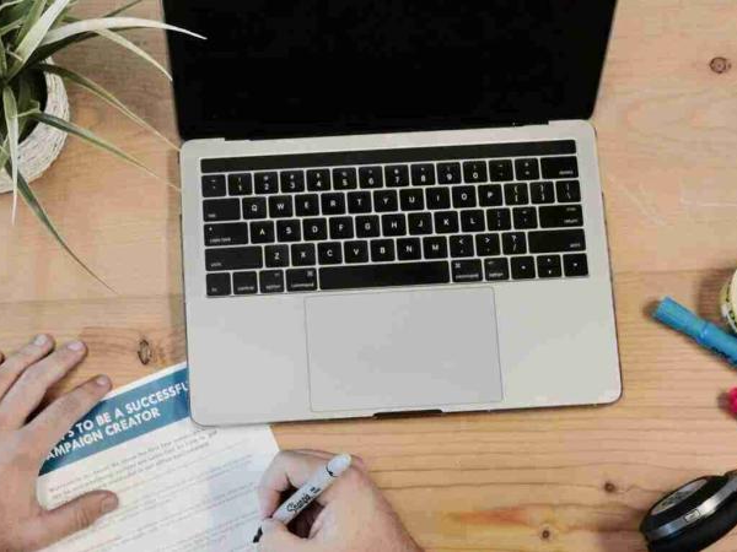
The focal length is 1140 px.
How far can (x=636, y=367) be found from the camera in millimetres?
927

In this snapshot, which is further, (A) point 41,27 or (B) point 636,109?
(B) point 636,109

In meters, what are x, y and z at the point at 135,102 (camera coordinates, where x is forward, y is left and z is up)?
(0.95, 0.20, 0.15)

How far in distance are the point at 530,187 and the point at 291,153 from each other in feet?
0.63

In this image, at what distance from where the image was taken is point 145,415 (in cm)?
89

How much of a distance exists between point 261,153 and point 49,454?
292 millimetres

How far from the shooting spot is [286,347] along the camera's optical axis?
88cm

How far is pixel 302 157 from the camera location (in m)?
0.91

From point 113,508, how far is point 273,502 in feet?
0.42

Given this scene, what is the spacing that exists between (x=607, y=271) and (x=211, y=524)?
0.37m

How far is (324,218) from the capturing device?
2.96 feet

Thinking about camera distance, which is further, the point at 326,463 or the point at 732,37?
the point at 732,37

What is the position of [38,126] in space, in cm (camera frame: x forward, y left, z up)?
(85, 25, 11)

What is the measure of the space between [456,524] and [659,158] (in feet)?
1.14

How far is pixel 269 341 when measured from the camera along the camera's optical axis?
88cm

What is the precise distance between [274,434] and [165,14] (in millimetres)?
332

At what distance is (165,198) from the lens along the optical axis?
0.93m

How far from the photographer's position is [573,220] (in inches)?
36.1

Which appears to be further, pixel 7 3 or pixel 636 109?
pixel 636 109

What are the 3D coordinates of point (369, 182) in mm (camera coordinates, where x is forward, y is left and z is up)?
(911, 0, 75)

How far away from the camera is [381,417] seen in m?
0.90
